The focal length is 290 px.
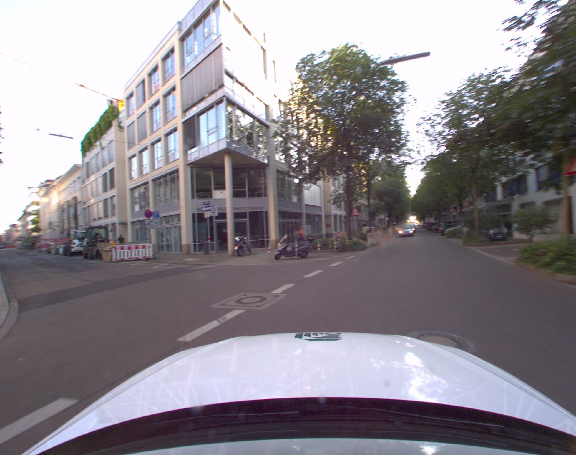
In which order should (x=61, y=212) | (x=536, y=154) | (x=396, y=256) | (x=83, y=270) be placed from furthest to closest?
1. (x=61, y=212)
2. (x=83, y=270)
3. (x=396, y=256)
4. (x=536, y=154)

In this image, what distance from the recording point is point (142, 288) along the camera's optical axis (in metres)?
8.88

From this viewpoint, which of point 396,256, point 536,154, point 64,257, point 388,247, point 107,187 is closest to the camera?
point 536,154

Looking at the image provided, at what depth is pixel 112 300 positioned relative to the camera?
7.56 m

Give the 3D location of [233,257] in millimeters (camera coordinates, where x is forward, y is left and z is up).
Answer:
(17376, 3152, -1784)

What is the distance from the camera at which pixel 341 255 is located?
53.7 feet

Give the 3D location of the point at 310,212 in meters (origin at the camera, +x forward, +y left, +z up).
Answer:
(30.21, -2.52, 1.63)

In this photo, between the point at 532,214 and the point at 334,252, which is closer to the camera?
the point at 334,252

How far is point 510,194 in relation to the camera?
28.6m

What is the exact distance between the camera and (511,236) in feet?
55.9

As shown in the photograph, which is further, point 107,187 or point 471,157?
point 107,187

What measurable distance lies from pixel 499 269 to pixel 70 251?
114ft

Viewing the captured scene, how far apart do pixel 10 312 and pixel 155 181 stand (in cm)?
2083

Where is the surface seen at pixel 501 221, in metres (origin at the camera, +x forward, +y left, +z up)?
(21.95, -17.69, 0.48)

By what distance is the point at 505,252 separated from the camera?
12.5 m

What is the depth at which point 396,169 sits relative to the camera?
24.2 meters

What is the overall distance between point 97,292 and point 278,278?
5.19 m

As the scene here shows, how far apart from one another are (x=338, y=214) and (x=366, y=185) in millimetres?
12425

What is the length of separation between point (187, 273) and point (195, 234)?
11.0 metres

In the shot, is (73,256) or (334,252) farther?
(73,256)

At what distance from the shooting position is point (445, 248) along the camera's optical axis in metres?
16.3

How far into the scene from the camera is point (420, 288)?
6195mm

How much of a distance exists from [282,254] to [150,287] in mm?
7841
